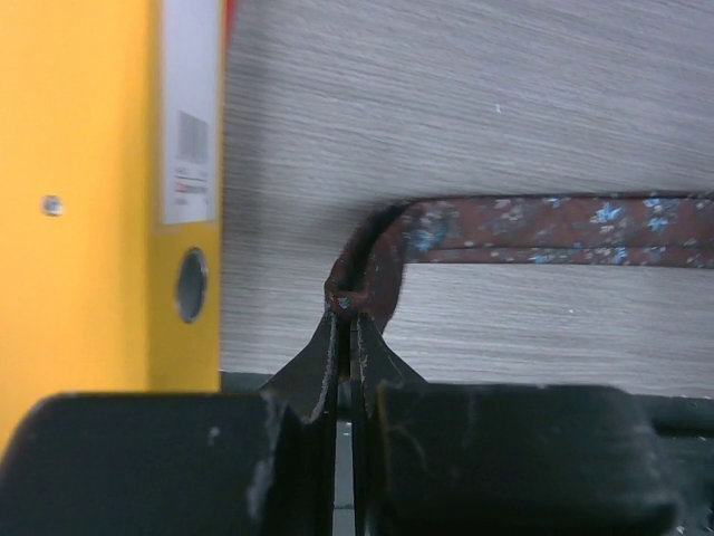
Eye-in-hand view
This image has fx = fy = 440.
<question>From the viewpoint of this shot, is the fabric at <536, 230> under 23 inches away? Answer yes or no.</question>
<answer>Yes.</answer>
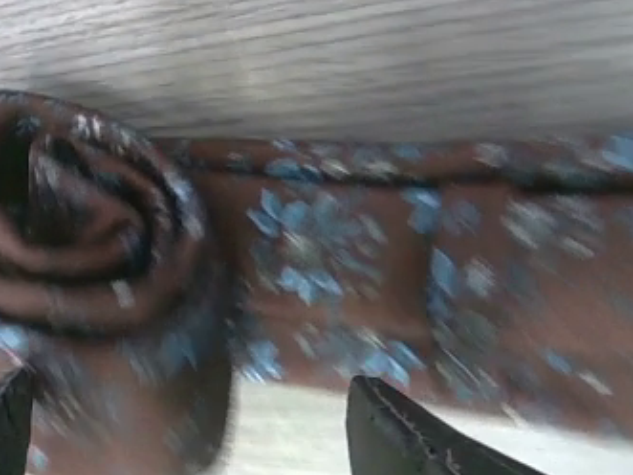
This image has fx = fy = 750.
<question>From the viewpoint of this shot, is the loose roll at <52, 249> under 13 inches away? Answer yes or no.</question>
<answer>Yes.</answer>
